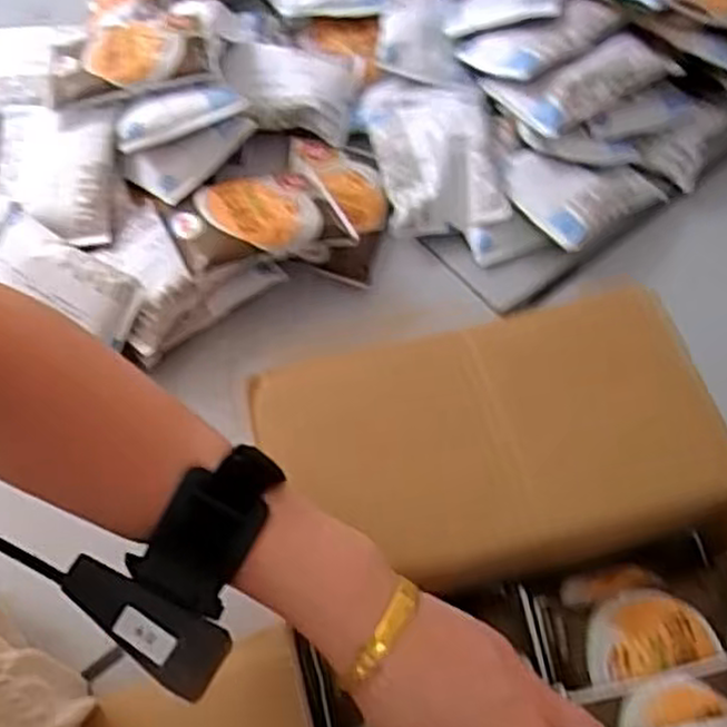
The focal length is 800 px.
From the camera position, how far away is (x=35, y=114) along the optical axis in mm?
611

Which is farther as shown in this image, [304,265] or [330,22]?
[330,22]

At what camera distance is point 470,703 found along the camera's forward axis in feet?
1.003

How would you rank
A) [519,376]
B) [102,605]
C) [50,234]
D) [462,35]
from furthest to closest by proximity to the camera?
[462,35]
[50,234]
[519,376]
[102,605]

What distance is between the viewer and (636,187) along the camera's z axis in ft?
2.123

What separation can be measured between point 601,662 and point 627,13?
49.6 centimetres

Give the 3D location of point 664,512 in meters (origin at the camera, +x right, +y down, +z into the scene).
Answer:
(0.164, 0.082, 0.440)

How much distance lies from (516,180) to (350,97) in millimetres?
166

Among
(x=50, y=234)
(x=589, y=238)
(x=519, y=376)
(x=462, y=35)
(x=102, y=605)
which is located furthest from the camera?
(x=462, y=35)

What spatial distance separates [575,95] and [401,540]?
39.6 centimetres

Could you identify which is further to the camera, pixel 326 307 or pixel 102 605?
pixel 326 307

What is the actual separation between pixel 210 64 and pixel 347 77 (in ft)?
0.426

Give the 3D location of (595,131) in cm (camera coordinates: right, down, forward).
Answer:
(18.5, -18.6, 64.7)

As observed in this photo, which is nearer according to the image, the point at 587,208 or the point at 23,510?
the point at 587,208

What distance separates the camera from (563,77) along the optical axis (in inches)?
25.09

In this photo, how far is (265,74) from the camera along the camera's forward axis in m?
0.675

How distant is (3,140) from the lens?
0.605 meters

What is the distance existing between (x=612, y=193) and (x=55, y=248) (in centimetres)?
42.6

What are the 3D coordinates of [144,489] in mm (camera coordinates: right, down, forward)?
(-86, 50, 312)

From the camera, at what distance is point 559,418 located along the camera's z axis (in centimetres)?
46.6

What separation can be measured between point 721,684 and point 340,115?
0.489 metres

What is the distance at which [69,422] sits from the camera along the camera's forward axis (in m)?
0.290

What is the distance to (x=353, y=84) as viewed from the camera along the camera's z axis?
2.249ft
